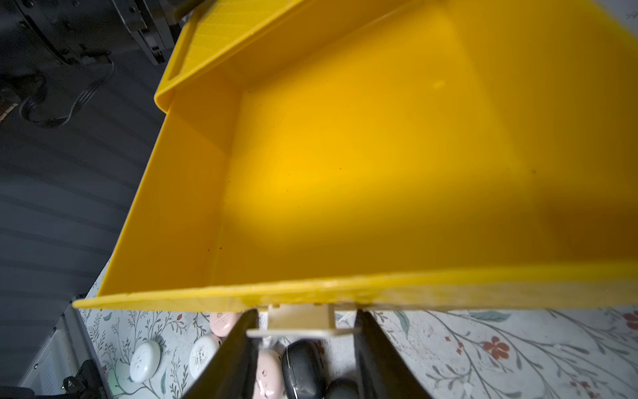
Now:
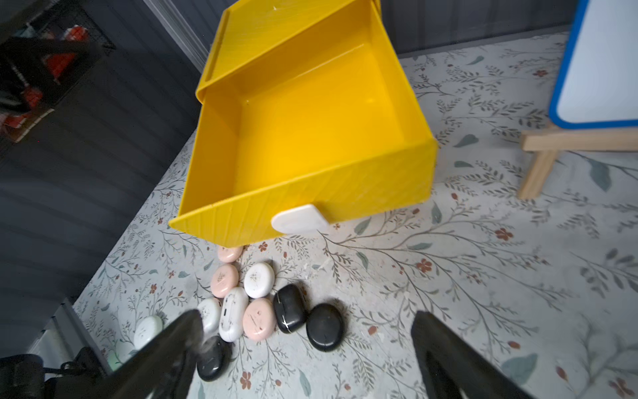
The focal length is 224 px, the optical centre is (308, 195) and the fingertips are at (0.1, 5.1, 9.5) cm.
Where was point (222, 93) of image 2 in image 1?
[203, 89]
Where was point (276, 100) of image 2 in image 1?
[288, 92]
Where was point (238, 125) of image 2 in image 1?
[230, 135]
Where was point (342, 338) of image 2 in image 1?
out of view
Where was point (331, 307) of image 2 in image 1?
[358, 390]
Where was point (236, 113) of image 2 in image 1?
[228, 116]
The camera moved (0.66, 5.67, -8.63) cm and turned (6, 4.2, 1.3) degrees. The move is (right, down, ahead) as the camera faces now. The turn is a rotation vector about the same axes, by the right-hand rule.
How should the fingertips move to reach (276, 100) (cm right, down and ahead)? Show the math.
Same point in image 1: (288, 92)
Lens distortion: small, but non-square pixels can throw off triangulation
Estimated depth ≈ 28.5 cm
Right of the camera ≈ -4.1 cm
Down from the camera ≈ -11.2 cm
Offset = (right, down, depth) − fingertips = (-4.1, -11.2, 28.5) − (0.1, 5.1, 9.5) = (-4.2, -16.3, 19.0) cm
Between the fingers? no
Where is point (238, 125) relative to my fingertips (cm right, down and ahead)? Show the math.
Same point in image 1: (230, 135)
Lens distortion: small
Without the rotation = (230, 135) rotated by (-6, -4.2, -1.3) degrees = (212, 160)
Disparity in y = 160 − 125 = 35 px
Pixels from centre = 160 − 195 = -35 px
Depth = (focal length × move down − pixels from centre × move ahead) ÷ disparity = (224 × 5.67 − (-35) × (-8.63)) ÷ 35 = (1270.08 − 302.05) ÷ 35 = 968.03 ÷ 35 = 27.7 cm
Right of the camera ≈ -8.7 cm
Down from the camera ≈ -8.0 cm
Offset = (right, down, depth) − fingertips = (-8.7, -8.0, 27.7) − (0.1, 5.1, 9.5) = (-8.8, -13.1, 18.2) cm
Between the fingers? no
